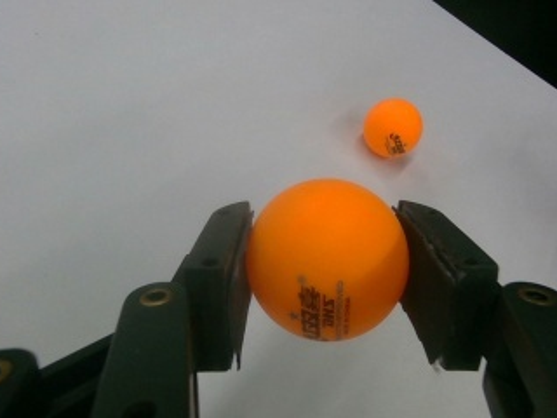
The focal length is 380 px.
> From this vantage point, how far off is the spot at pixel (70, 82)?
Approximately 23.1 cm.
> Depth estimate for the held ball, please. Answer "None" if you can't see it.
Approximately 6.8 cm.
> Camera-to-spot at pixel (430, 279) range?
Approximately 7.4 cm.
